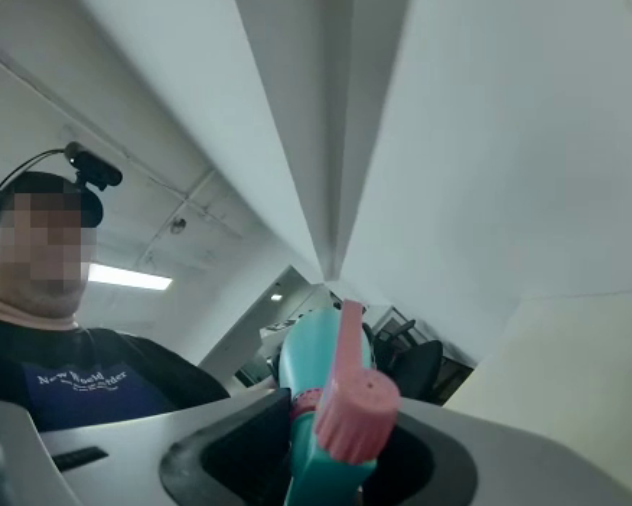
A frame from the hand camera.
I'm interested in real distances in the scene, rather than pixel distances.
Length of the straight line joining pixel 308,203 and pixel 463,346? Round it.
46 in

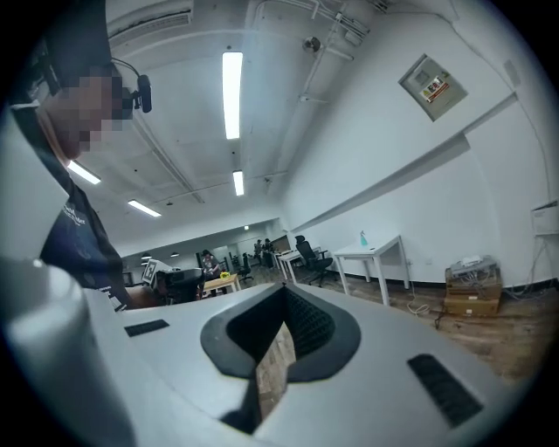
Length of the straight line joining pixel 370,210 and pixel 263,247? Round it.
181 in

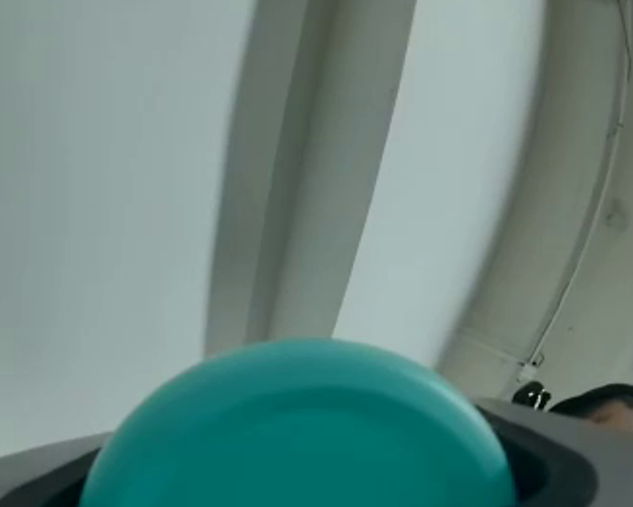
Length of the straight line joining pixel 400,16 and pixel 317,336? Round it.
21 in

